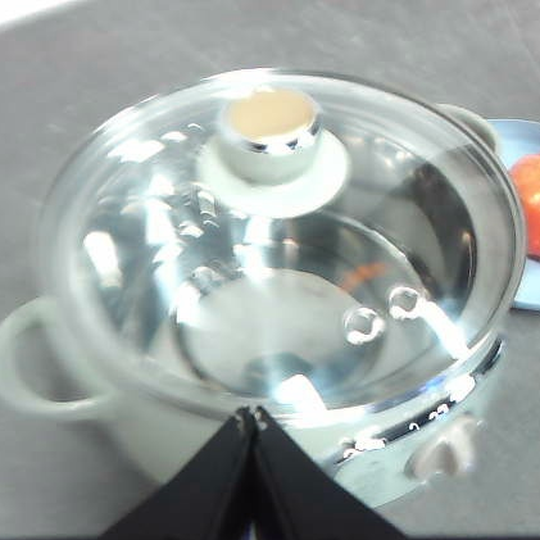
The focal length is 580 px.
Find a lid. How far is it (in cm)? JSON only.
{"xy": [285, 214], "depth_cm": 26.3}
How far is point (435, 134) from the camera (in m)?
0.337
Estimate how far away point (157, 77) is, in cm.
62.9
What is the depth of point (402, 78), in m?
0.600
